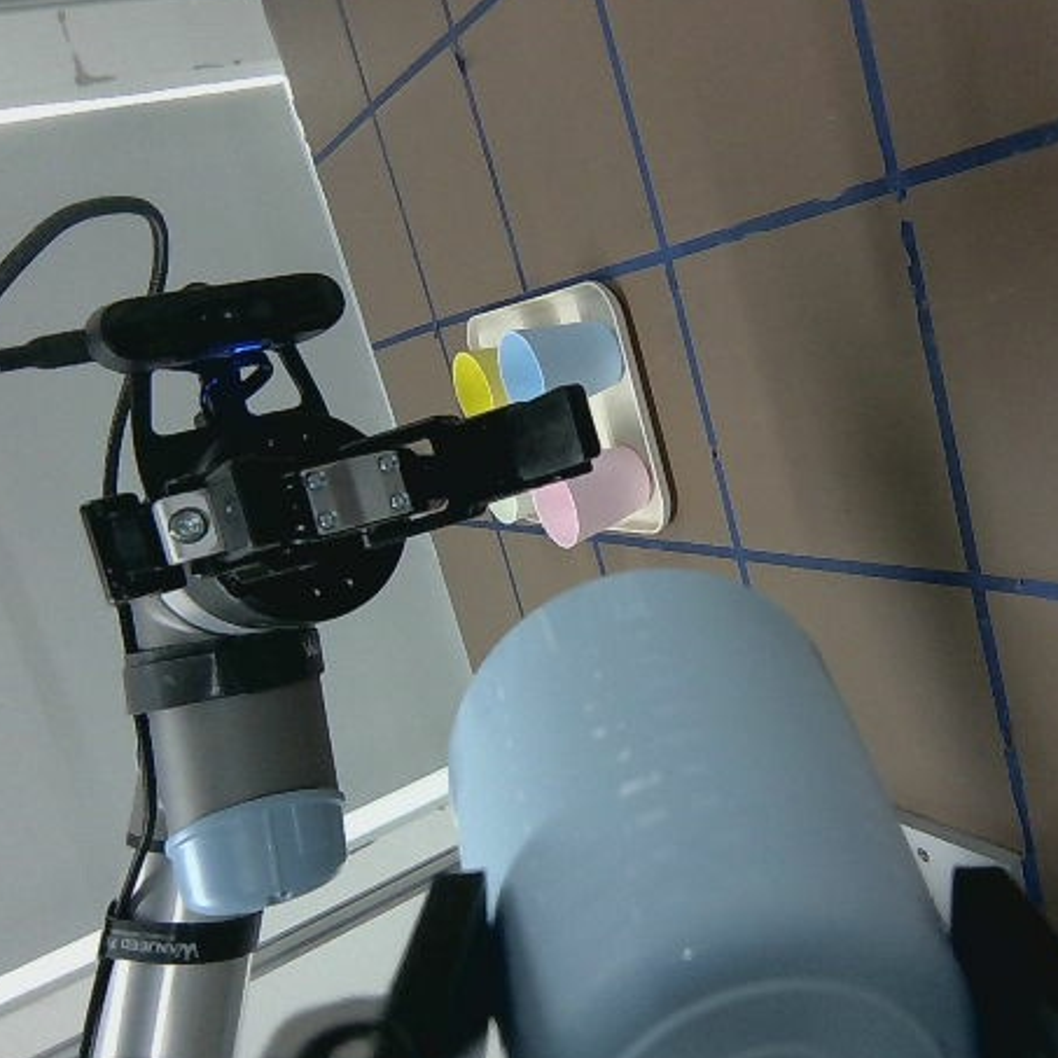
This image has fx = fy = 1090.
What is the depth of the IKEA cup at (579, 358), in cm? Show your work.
True span ≈ 10.1 cm
Edge pixels: (500, 367), (623, 354)
Apparent span = √((623 - 500)² + (367 - 354)²) = 124 px
Depth = focal length · true span / apparent span = 1090 · 10.1 / 124 = 88.8 cm
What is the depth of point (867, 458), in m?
0.698
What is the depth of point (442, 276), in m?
1.147
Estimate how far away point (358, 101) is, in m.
1.171
